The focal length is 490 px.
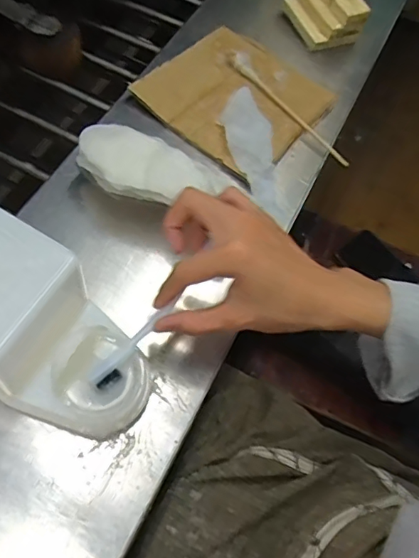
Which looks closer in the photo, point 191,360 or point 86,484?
point 86,484

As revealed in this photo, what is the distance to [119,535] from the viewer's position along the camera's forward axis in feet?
1.18

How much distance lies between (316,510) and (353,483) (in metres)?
0.04

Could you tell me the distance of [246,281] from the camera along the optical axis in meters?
0.34

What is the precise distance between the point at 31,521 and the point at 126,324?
0.16m

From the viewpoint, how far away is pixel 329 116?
57.6 cm

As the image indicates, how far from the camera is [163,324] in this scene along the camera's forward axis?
0.36m

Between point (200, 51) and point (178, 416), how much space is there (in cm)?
43.4

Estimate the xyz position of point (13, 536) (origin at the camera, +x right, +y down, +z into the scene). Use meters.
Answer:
(-0.139, 0.180, 0.349)

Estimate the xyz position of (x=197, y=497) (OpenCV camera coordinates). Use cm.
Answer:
(-1.3, 20.0, 46.9)

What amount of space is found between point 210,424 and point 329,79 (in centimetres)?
42.5

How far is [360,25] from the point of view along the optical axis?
0.62m

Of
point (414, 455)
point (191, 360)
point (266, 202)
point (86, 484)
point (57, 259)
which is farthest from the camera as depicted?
point (414, 455)

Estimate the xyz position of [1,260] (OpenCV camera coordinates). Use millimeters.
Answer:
(-142, -13, 325)

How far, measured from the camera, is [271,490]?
0.46m

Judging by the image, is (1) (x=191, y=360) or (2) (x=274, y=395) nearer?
(1) (x=191, y=360)

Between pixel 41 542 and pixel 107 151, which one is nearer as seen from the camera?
pixel 41 542

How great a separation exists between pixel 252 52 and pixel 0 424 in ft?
1.66

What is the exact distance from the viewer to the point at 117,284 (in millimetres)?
444

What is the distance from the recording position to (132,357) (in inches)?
14.93

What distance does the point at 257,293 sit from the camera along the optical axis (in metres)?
0.34

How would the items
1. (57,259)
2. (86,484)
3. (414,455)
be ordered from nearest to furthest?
(57,259) → (86,484) → (414,455)

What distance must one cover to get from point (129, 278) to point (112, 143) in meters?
0.12
